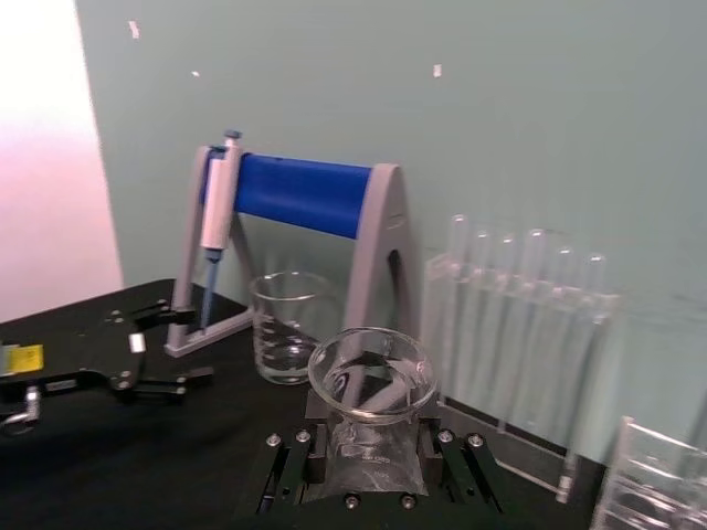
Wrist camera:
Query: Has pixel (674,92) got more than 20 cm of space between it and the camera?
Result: Yes
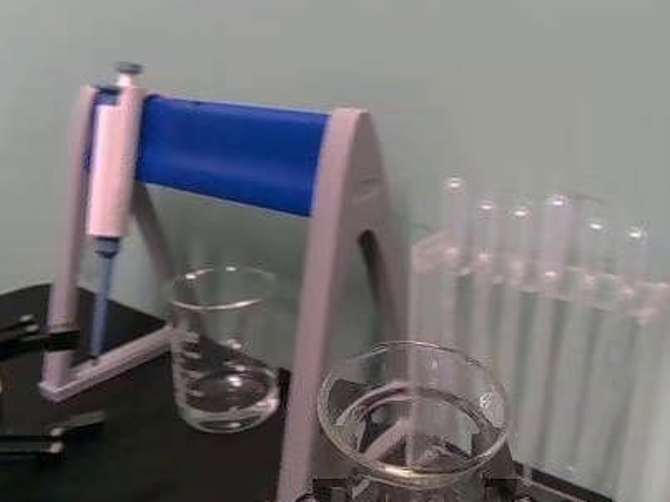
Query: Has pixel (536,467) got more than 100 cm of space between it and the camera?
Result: No
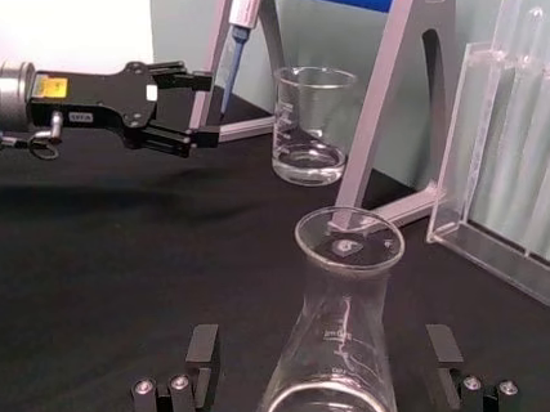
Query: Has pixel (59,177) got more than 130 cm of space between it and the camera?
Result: No
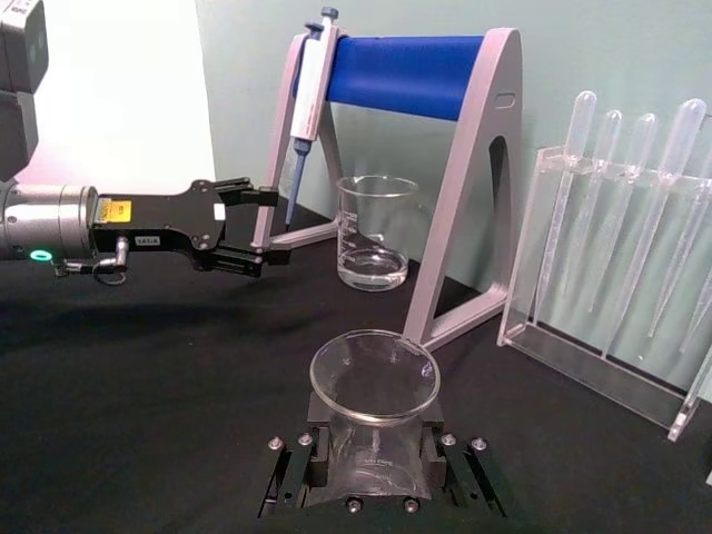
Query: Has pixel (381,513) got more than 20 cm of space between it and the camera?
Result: No
